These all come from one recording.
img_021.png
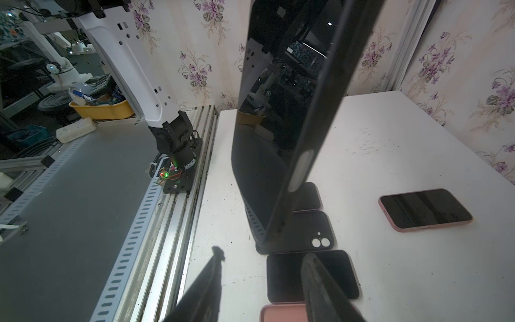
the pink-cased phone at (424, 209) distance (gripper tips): 0.433 m
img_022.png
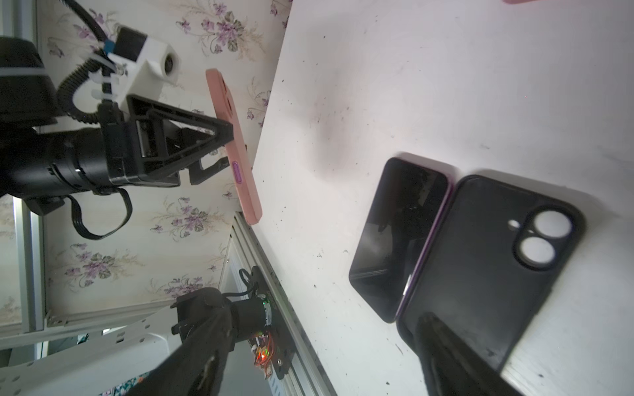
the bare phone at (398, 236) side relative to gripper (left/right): right
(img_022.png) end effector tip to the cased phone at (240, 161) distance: 0.169 m
